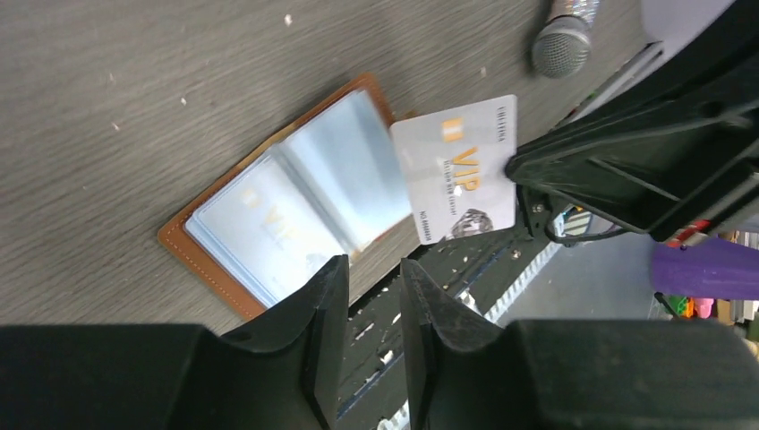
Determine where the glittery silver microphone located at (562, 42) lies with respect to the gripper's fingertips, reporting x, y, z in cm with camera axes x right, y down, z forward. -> 16.9, -17.5, 19.7
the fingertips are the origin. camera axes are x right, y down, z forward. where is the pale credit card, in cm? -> 3.8, -5.2, 2.9
